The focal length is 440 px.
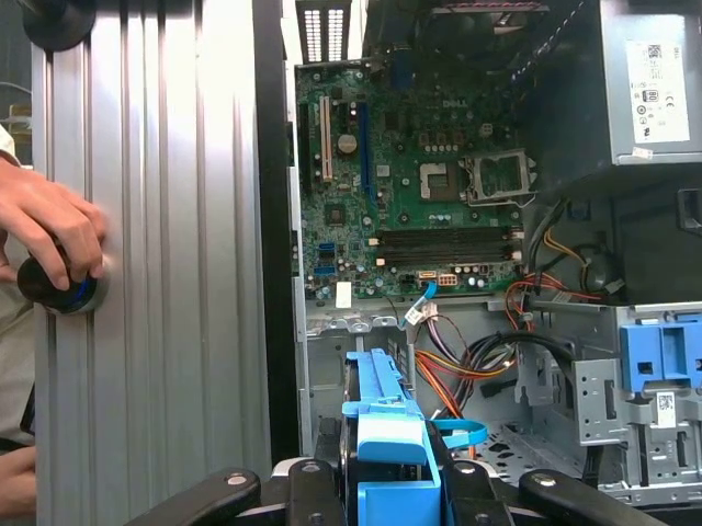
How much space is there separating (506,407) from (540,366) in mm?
78

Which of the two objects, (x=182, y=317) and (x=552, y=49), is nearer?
(x=552, y=49)

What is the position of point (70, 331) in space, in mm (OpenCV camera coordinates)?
(-295, 66, 452)

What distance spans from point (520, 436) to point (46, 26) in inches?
26.05

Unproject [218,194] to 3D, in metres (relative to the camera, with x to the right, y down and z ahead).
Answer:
(-0.143, -0.080, 0.467)

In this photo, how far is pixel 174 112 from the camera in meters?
0.47

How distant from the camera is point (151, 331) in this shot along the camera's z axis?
0.46m

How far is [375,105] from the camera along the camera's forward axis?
0.46 meters

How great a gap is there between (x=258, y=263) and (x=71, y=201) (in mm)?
195

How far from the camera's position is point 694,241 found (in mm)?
357

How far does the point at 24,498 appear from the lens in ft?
1.74

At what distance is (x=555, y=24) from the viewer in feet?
1.22

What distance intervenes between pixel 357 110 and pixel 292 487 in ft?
1.37

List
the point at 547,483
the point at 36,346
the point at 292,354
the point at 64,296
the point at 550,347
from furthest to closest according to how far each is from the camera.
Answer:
the point at 36,346, the point at 64,296, the point at 550,347, the point at 292,354, the point at 547,483

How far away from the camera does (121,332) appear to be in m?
0.46

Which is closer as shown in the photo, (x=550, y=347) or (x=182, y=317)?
(x=550, y=347)

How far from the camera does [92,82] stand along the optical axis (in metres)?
0.47
